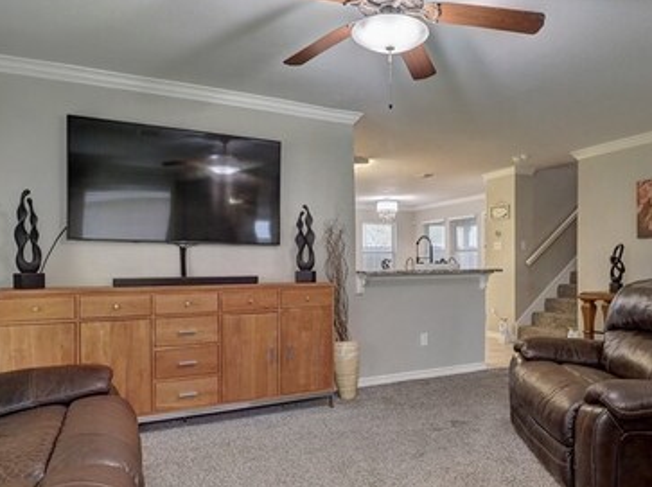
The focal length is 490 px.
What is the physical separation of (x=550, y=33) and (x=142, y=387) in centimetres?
325

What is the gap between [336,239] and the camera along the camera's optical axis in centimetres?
431

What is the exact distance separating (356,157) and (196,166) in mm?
2749

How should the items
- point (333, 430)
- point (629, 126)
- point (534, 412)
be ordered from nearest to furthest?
1. point (534, 412)
2. point (333, 430)
3. point (629, 126)

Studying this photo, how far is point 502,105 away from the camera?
4.03m

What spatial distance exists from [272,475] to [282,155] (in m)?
2.55

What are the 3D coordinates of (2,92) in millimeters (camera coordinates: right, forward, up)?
(-2068, 3454, 962)

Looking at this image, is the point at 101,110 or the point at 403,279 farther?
the point at 403,279

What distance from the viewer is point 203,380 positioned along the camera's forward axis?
3343mm

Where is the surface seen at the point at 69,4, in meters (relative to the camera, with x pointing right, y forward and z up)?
(-1.28, 2.70, 1.20)

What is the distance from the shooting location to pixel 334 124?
4.41 m

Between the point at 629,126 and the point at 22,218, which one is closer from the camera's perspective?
the point at 22,218

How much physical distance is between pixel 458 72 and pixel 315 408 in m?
2.62

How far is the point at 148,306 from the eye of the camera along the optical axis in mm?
3244

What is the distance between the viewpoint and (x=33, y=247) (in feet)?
10.8

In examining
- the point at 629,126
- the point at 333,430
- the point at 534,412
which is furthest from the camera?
the point at 629,126

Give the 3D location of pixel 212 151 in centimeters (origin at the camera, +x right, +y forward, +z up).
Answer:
(-83, 386, 68)

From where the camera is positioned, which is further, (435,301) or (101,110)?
(435,301)

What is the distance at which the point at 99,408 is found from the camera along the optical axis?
6.65 ft

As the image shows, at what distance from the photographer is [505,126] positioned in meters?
4.66

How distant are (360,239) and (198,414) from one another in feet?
27.8

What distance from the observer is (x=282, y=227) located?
4.17 metres

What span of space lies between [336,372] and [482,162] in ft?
12.4
